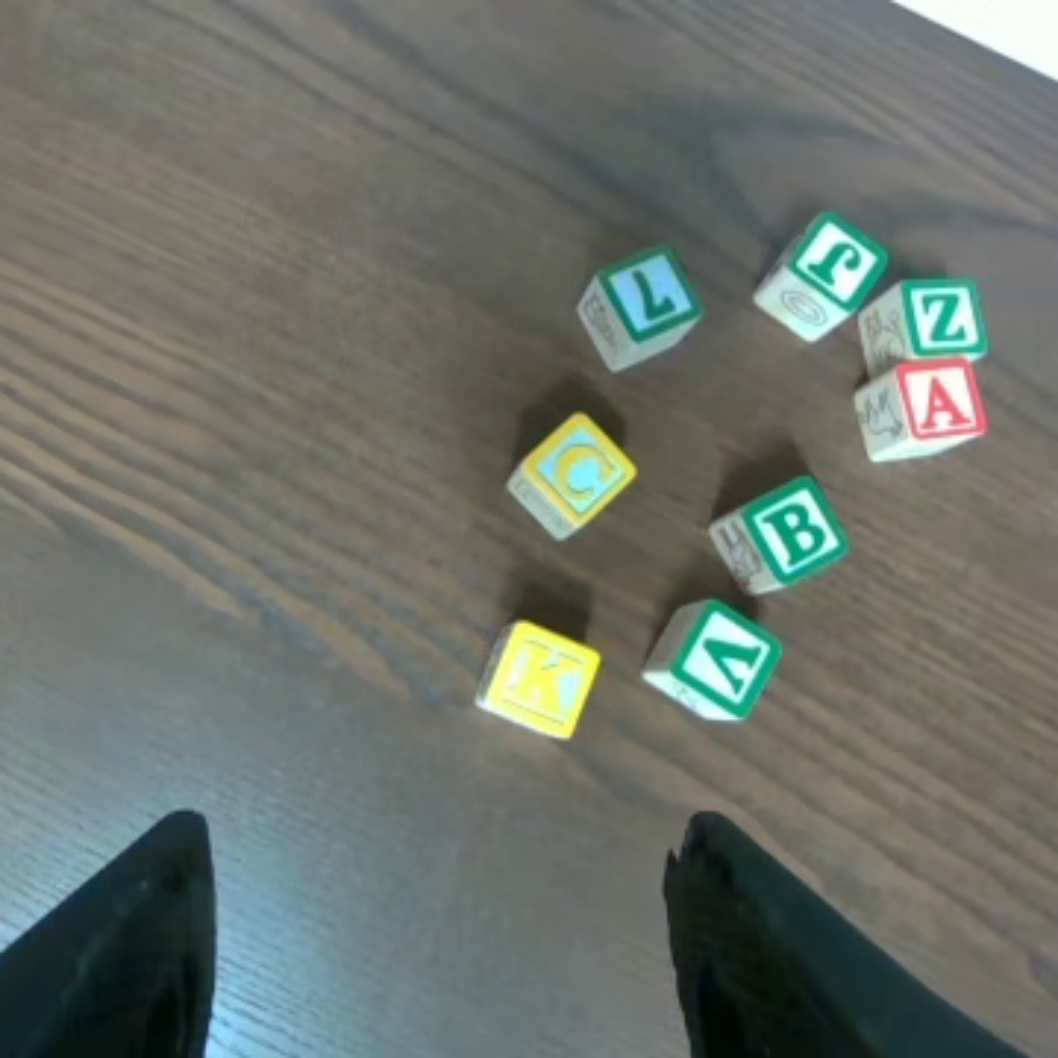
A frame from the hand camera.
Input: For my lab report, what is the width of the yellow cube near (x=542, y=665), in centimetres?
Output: 3.2 centimetres
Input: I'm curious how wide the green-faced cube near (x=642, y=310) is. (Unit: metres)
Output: 0.039 metres
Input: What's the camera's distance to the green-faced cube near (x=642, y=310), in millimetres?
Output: 334 millimetres
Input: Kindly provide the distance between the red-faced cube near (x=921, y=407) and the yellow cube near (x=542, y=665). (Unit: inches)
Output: 6.6 inches
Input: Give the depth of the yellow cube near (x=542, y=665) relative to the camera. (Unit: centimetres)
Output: 30.9 centimetres
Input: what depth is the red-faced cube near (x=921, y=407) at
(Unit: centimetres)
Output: 33.9 centimetres
